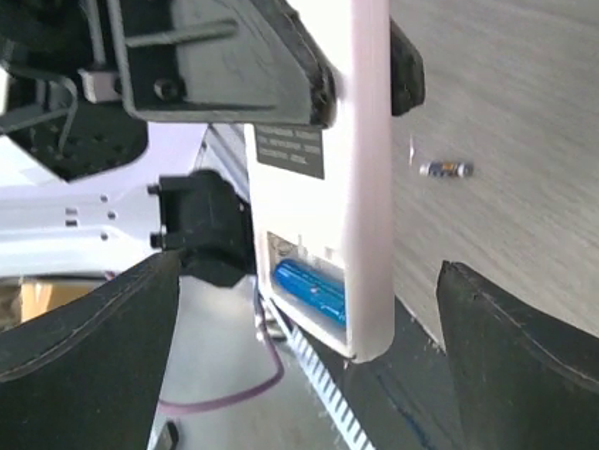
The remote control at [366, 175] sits 0.128 m from the camera.
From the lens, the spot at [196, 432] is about 0.706 m away.
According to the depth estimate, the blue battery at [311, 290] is 0.159 m from the camera.
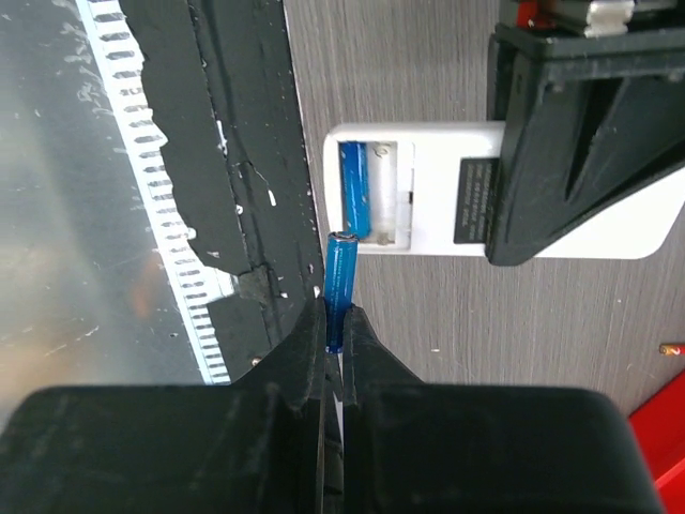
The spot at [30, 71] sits 0.272 m from the camera.
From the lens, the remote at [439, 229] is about 0.167 m away.
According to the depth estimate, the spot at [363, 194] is 0.164 m from the camera.
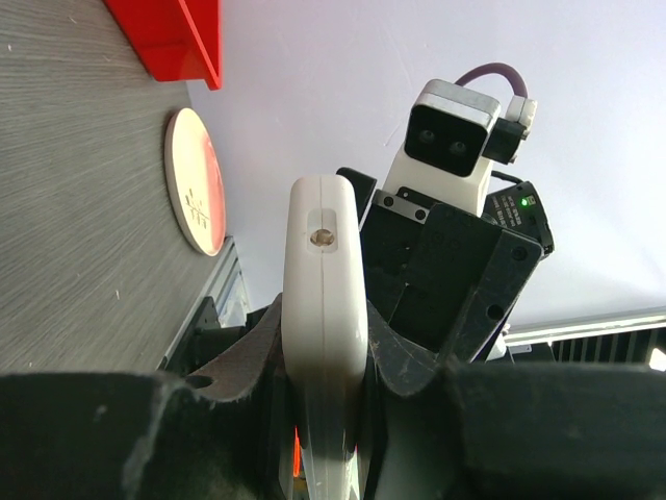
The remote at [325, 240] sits 0.090 m from the camera.
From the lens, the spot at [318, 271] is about 0.084 m away.
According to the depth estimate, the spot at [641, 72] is 0.677 m from the camera.
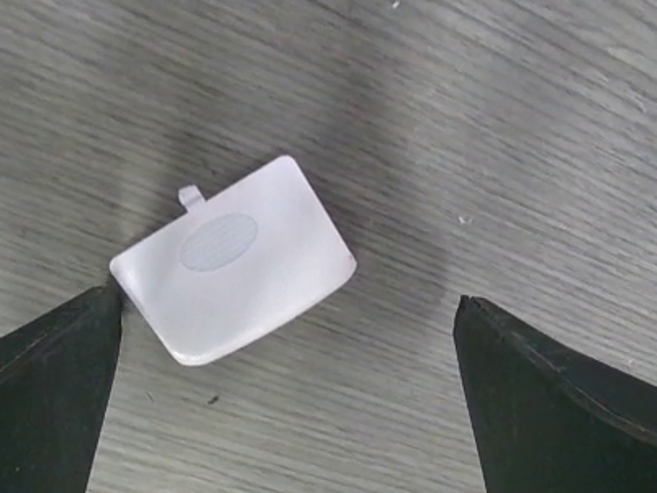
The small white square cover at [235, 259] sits 0.146 m from the camera.
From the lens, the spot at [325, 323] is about 0.162 m away.
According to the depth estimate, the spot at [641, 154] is 0.159 m from the camera.
